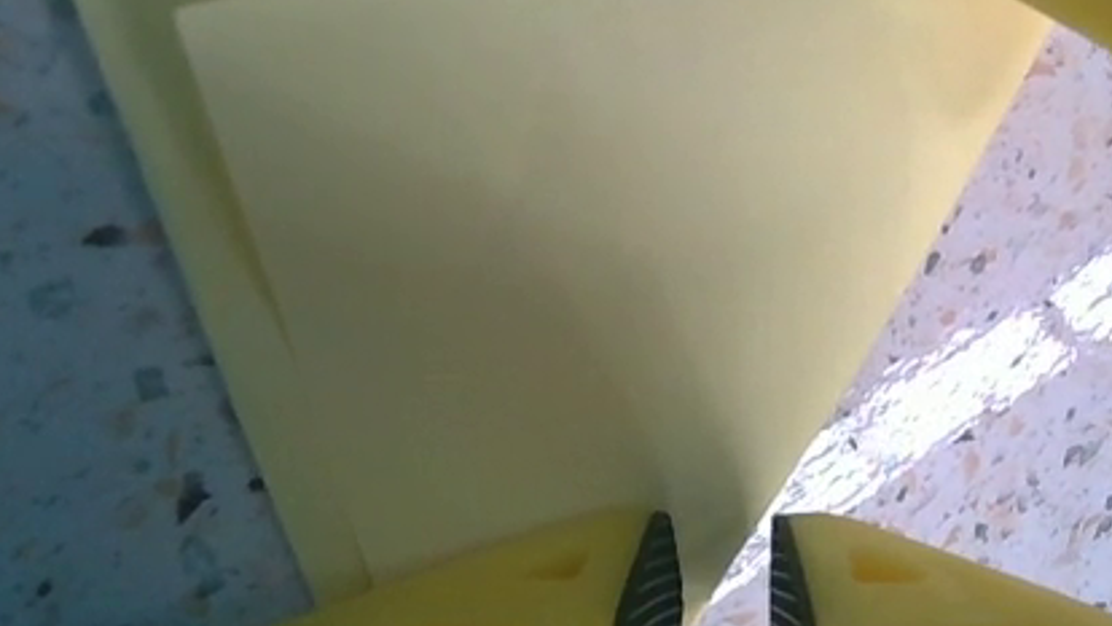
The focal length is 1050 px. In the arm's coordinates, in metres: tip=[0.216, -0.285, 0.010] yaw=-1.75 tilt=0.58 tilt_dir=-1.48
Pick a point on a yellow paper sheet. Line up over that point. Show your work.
Yellow paper sheet: at (597, 184)
Where the gripper would land: (701, 545)
Error right in the picture ≈ -0.010 m
Error up in the picture ≈ 0.037 m
Picture right, in the arm's axes = (cos(yaw), sin(yaw)) = (cos(-1.75), sin(-1.75)) = (-0.178, -0.984)
Picture up, in the arm's axes = (-sin(yaw), cos(yaw)) = (0.984, -0.178)
Move = error right · picture right + error up · picture up = -0.010 · (-0.178, -0.984) + 0.037 · (0.984, -0.178) = (0.038, 0.003) m
Goal = tip + move = (0.216, -0.285) + (0.038, 0.003) = (0.254, -0.282) m
Length of the move = √(0.038² + 0.003²) = 0.038 m
Lined up before moving (within 0.02 m)? 0.038 ≥ 0.02, so no
